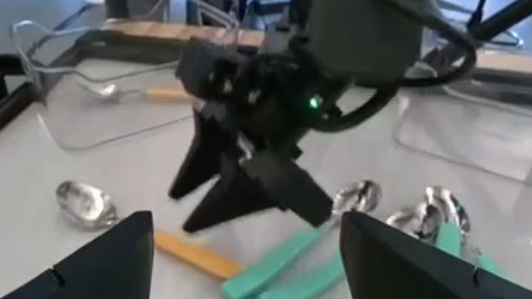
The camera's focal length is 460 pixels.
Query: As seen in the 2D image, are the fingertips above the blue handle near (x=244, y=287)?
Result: yes
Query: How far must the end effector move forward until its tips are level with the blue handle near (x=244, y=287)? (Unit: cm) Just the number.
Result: 19.3
